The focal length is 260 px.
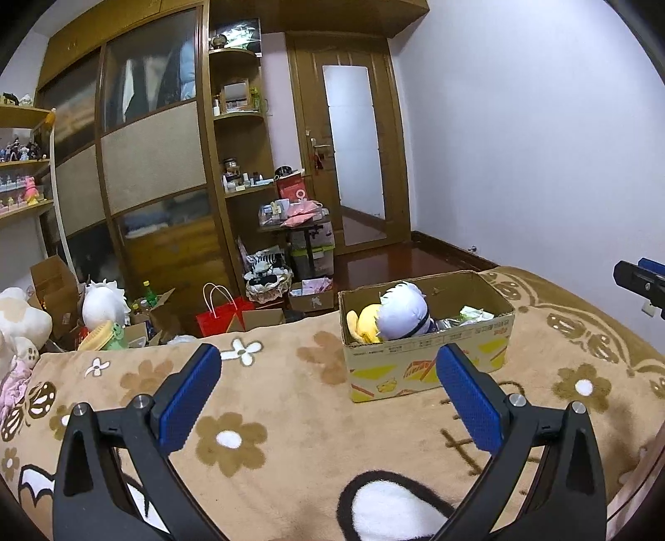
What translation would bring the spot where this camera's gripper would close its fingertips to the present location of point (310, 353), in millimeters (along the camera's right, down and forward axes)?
(-34, 112, 314)

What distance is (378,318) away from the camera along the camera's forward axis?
0.297m

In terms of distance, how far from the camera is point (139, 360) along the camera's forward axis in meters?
0.446

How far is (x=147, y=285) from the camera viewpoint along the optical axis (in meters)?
1.028

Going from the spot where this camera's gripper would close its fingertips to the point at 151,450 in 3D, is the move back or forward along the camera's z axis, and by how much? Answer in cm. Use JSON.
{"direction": "back", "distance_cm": 8.9}

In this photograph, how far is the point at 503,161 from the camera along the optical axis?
3.801 ft

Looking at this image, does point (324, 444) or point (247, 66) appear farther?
point (247, 66)

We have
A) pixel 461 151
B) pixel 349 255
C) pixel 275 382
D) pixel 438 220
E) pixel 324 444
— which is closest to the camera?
pixel 324 444

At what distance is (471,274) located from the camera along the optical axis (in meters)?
0.407

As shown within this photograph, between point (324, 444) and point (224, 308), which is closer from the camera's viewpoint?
point (324, 444)

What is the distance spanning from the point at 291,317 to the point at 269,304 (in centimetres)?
21.9

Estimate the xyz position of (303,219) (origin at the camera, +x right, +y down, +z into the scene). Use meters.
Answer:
(-0.124, -0.251, 1.225)

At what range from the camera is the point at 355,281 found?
1751 millimetres

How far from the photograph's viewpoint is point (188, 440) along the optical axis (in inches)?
10.61

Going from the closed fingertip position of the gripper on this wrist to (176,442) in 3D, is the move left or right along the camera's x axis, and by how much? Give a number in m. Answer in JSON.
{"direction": "left", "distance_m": 0.048}

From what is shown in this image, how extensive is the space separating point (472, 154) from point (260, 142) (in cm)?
137.9

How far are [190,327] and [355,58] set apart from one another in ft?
8.082

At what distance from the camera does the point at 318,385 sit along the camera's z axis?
1.217ft

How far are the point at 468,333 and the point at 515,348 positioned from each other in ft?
0.537

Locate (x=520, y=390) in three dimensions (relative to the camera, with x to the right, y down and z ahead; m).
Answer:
(0.279, 0.173, 0.267)

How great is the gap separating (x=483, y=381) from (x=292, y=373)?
14.78 inches

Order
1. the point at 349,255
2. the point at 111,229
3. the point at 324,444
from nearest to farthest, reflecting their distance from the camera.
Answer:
the point at 324,444 < the point at 111,229 < the point at 349,255

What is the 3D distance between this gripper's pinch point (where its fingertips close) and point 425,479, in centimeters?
23.3

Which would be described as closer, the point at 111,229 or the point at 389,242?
the point at 111,229

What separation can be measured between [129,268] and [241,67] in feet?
4.696

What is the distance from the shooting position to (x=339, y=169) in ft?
6.614

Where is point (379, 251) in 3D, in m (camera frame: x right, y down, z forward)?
(0.449, -0.185, 2.271)
